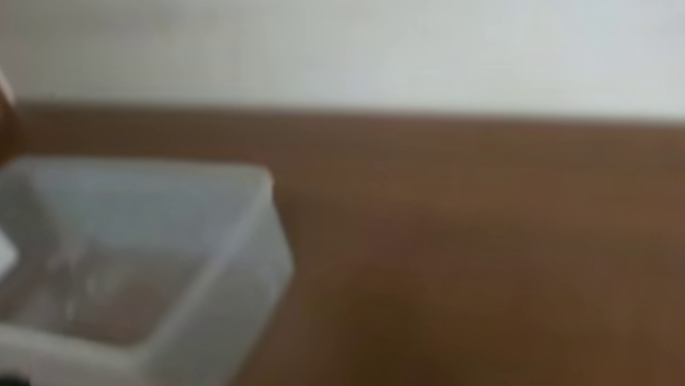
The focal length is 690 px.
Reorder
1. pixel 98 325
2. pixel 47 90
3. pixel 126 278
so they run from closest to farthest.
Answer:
pixel 98 325
pixel 126 278
pixel 47 90

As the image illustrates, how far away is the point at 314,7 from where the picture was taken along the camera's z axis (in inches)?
28.55

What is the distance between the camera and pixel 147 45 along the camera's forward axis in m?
0.89

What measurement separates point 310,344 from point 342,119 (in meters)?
0.31

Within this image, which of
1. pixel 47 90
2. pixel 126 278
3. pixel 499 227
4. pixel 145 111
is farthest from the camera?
pixel 47 90

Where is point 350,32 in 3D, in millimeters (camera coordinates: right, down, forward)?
(10, -170, 724)

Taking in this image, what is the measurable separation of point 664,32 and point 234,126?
0.48 meters

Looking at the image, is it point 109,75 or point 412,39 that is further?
point 109,75

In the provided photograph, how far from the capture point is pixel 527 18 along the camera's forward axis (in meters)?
0.62

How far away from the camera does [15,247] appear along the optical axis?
2.296 ft

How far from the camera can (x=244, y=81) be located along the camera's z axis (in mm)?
849

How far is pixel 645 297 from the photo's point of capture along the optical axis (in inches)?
18.76

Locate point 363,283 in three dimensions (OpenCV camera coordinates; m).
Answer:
(0.018, 0.073, 0.565)

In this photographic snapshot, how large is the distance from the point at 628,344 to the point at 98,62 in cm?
78.4

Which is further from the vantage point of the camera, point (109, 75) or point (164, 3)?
point (109, 75)

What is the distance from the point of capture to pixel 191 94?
0.91 metres

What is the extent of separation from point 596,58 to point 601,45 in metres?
0.01

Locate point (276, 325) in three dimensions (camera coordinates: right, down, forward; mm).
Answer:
(-52, 105, 557)

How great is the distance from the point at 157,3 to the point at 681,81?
590 mm

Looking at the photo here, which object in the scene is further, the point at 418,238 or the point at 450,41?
the point at 450,41

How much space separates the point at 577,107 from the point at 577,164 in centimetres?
8.1

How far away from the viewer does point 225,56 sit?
836 millimetres

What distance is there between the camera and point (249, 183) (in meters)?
0.56
